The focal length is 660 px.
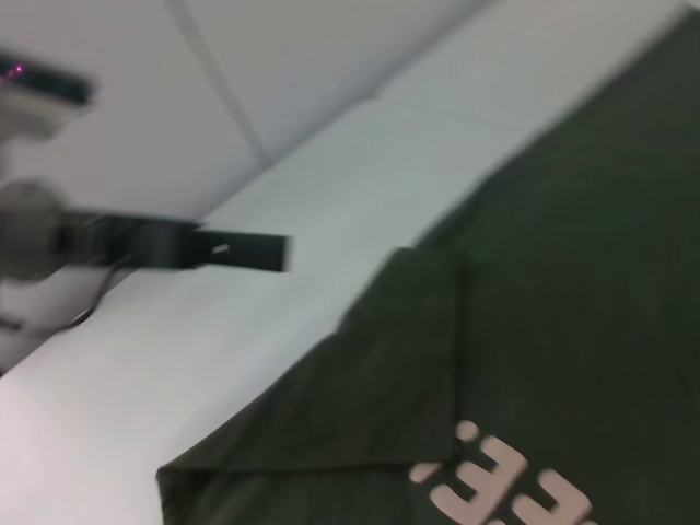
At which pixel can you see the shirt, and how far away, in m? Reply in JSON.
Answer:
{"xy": [546, 329], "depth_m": 0.444}

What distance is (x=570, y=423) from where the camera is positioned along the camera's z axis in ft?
1.270

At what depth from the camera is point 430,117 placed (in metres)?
0.735

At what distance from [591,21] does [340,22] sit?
308 mm

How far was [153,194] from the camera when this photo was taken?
2.651 ft

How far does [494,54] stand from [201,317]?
1.462ft

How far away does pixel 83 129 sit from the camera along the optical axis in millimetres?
737

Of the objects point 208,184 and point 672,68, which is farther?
point 208,184

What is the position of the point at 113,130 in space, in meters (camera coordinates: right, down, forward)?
(-0.274, -0.152, 0.754)

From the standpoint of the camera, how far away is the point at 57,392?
0.687 meters

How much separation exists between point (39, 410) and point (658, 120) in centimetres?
64.0

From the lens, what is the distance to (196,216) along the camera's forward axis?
842 mm

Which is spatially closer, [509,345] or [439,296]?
[509,345]

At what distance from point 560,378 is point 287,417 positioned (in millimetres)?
203

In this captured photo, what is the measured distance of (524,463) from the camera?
1.259 ft

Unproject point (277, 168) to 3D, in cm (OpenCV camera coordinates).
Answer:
(-9.8, -11.9, 81.7)

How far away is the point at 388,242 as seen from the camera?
0.604m
